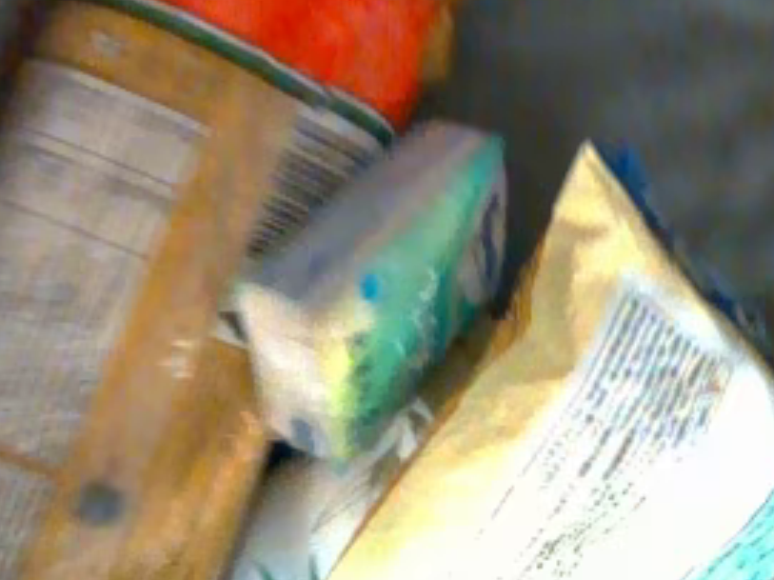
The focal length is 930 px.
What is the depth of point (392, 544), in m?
0.194
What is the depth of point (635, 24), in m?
0.271
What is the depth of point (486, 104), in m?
0.268
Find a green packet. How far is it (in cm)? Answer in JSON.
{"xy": [361, 301], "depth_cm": 18.3}
